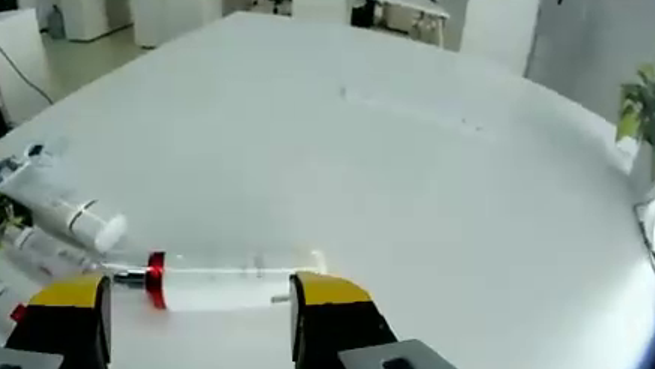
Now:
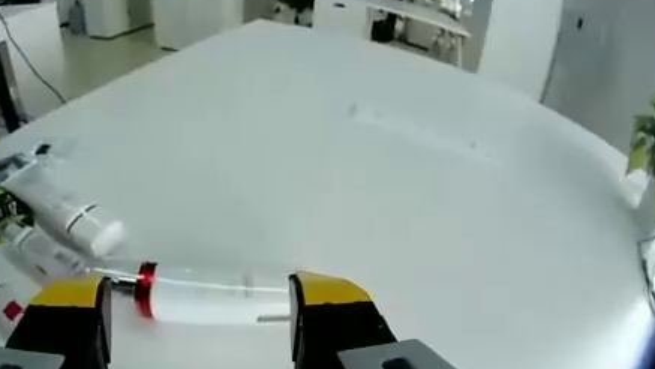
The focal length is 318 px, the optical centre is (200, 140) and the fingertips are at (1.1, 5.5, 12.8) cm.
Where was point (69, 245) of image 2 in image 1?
[72, 242]
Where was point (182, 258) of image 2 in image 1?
[185, 247]
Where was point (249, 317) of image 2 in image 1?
[262, 299]
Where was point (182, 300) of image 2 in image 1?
[192, 288]
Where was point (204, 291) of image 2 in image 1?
[214, 277]
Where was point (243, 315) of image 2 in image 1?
[255, 297]
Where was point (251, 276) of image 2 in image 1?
[261, 257]
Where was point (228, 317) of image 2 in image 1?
[240, 301]
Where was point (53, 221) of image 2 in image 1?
[53, 220]
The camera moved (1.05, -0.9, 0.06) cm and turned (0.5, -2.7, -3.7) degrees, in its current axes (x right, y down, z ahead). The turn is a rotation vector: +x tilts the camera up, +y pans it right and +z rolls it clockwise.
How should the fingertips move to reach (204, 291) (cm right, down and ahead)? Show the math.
Same point in image 1: (214, 277)
Lens distortion: small
Without the rotation = (214, 277) rotated by (-0.5, 2.7, 3.7) degrees = (220, 282)
Parallax in x = 220 - 204 = 16 px
Pixels from centre = 220 - 200 = 20 px
Depth = (focal length × move right - pixels from centre × move ahead) / parallax = (318 × 1.05 - 20 × 0.06) / 16 = (333.9 - 1.2) / 16 = 332.7 / 16 = 20.8 cm
Right of the camera ≈ 0.3 cm
Down from the camera ≈ 10.8 cm
Offset = (right, down, depth) - fingertips = (0.3, 10.8, 20.8) - (1.1, 5.5, 12.8) = (-0.8, 5.3, 8.0) cm
Is that point where the fingertips would close? no
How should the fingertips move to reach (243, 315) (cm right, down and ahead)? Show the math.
Same point in image 1: (255, 297)
Lens distortion: large, but it has little effect on this depth
Without the rotation = (255, 297) rotated by (-0.5, 2.7, 3.7) degrees = (260, 306)
Parallax in x = 260 - 243 = 17 px
Pixels from centre = 260 - 200 = 60 px
Depth = (focal length × move right - pixels from centre × move ahead) / parallax = (318 × 1.05 - 60 × 0.06) / 17 = (333.9 - 3.6) / 17 = 330.3 / 17 = 19.4 cm
Right of the camera ≈ 2.9 cm
Down from the camera ≈ 12.1 cm
Offset = (right, down, depth) - fingertips = (2.9, 12.1, 19.4) - (1.1, 5.5, 12.8) = (1.8, 6.6, 6.6) cm
Is that point where the fingertips would close? no
